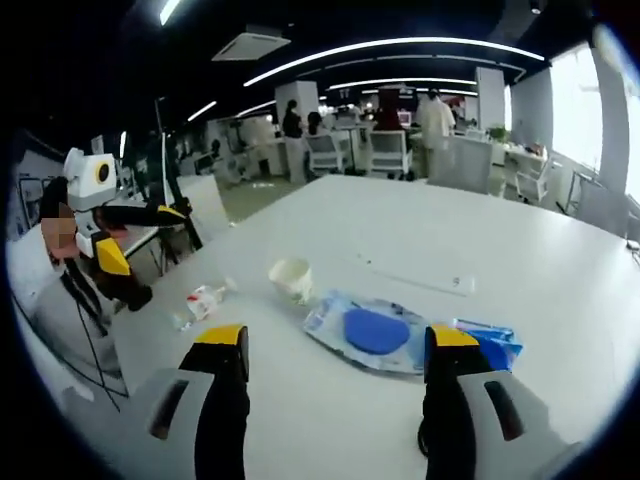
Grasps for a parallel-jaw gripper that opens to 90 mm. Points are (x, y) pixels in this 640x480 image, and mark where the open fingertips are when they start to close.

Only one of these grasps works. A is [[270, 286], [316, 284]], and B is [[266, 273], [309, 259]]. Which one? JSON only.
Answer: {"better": "A", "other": "misses"}

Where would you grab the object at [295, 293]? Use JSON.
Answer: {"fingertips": [[268, 289], [317, 275]]}

